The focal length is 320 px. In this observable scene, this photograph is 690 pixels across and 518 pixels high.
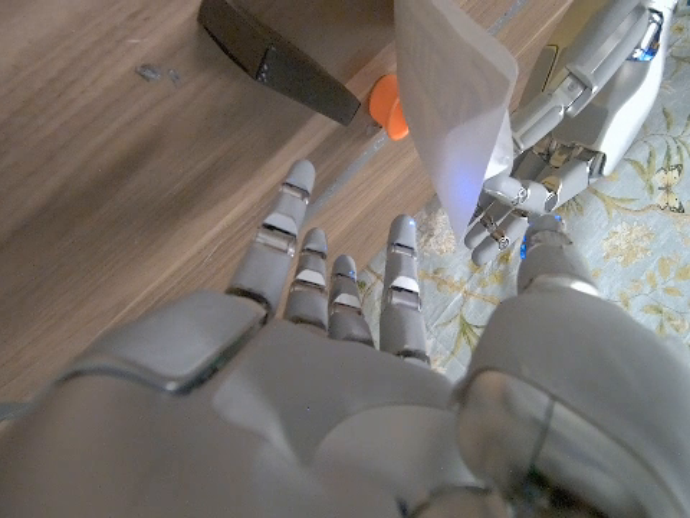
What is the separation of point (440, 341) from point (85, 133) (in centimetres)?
52.9

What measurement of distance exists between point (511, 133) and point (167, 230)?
0.277 m

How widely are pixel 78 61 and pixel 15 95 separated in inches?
1.31

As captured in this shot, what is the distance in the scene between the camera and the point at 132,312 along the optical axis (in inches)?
12.88

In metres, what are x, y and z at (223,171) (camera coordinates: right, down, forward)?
(-0.102, -0.069, 0.296)

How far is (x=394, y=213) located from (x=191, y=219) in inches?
14.33

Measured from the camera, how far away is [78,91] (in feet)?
0.667

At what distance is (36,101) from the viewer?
0.641ft

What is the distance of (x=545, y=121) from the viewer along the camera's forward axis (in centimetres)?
17.2

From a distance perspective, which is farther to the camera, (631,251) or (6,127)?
(631,251)

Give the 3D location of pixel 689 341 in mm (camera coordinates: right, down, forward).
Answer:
(564, 125, 450)

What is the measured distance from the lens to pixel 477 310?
1.857ft

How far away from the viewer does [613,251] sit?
0.505m

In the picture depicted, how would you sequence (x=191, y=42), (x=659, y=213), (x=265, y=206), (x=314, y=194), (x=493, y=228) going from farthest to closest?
(x=659, y=213) → (x=314, y=194) → (x=265, y=206) → (x=493, y=228) → (x=191, y=42)

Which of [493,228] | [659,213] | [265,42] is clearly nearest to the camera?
[265,42]

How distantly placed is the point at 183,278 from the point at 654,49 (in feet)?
1.343

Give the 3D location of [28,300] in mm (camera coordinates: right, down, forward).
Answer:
(-222, 28, 258)

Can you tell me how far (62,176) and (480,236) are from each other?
0.959ft

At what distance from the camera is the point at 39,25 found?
17.8 centimetres

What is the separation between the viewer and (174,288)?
1.121 ft

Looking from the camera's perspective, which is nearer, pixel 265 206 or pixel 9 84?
pixel 9 84

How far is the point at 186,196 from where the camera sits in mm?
287

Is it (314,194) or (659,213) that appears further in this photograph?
(659,213)
